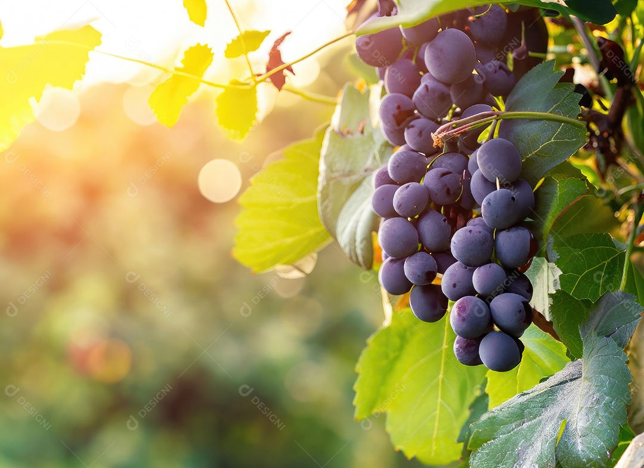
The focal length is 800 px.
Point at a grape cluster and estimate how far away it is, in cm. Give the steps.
Location: (453, 185)
Endpoints: (427, 21), (479, 363)
Apparent span = √((479 - 427)² + (363 - 21)²) = 346 px
Physical span ≈ 11.4 cm
Distance = focal length × physical span / apparent span = 800 × 11.4 / 346 = 26.4 cm
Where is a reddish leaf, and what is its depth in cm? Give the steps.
Location: (278, 63)
Endpoints: (278, 89), (284, 33)
Apparent span = √((284 - 278)² + (89 - 33)²) = 56 px
Physical span ≈ 2.3 cm
Distance = focal length × physical span / apparent span = 800 × 2.3 / 56 = 32.9 cm
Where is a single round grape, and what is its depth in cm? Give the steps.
Location: (451, 56)
Endpoints: (448, 82), (452, 29)
Apparent span = √((452 - 448)² + (82 - 29)²) = 53 px
Physical span ≈ 1.7 cm
Distance = focal length × physical span / apparent span = 800 × 1.7 / 53 = 25.7 cm
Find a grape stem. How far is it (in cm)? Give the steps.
Location: (492, 117)
Endpoints: (432, 134), (582, 121)
Apparent span = √((582 - 432)² + (134 - 121)²) = 151 px
Physical span ≈ 4.8 cm
Distance = focal length × physical span / apparent span = 800 × 4.8 / 151 = 25.4 cm
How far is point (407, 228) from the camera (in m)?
0.263
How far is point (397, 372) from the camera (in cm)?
36.0
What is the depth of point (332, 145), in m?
0.339
